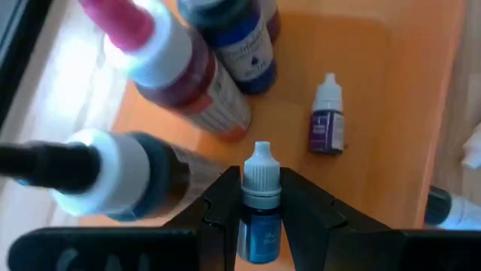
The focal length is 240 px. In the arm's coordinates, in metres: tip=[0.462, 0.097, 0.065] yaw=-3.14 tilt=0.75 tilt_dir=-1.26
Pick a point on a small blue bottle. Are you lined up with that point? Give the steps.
Small blue bottle: at (261, 202)
Where the gripper would land, going straight down: (264, 180)
Offset right in the image: about 0.002 m
Offset up in the image: about -0.011 m
Image right, in the arm's axes = (cos(yaw), sin(yaw)) = (cos(-3.14), sin(-3.14)) = (-1.000, -0.002)
Image up, in the arm's axes = (-sin(yaw), cos(yaw)) = (0.002, -1.000)
Move = offset right * image right + offset up * image up = 0.002 * (-1.000, -0.002) + (-0.011) * (0.002, -1.000) = (-0.002, 0.011) m
New position = tip + move = (0.462, 0.097) + (-0.002, 0.011) = (0.460, 0.108) m
Distance to move = sqrt((-0.002)^2 + 0.011^2) = 0.011 m
Lined up (within 0.02 m)? 0.011 < 0.02, so yes
